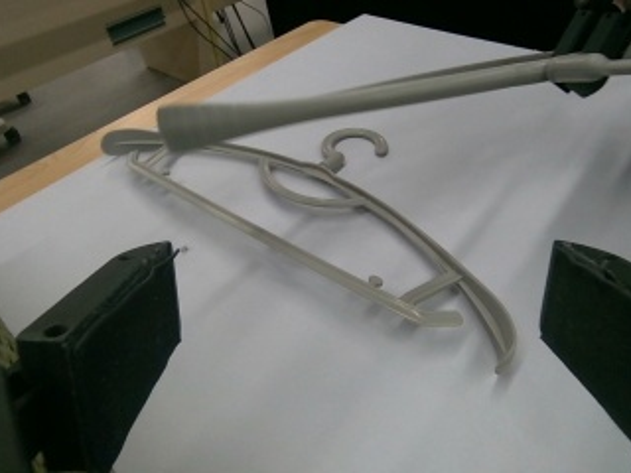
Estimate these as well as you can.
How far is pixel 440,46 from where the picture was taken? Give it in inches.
Around 22.4 inches.
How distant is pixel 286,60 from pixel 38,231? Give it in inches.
Around 14.7 inches.
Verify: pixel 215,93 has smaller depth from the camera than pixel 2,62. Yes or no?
Yes.
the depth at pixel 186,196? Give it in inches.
Around 14.2 inches.
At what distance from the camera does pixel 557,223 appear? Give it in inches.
Around 13.0 inches.
